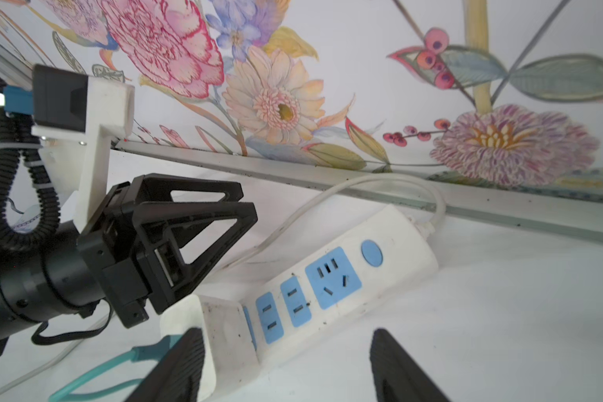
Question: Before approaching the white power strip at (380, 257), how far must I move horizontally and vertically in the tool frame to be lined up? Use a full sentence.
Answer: Aligning the claw with the white power strip at (380, 257) in the tool frame takes 2.6 inches right and 1.3 inches down.

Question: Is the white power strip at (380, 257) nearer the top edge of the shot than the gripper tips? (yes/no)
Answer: Yes.

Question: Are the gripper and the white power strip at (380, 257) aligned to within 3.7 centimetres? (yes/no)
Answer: No

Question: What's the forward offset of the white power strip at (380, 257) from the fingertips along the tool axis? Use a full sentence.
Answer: Along where the gripper points, the separation between its tips and the white power strip at (380, 257) is 3.6 inches.

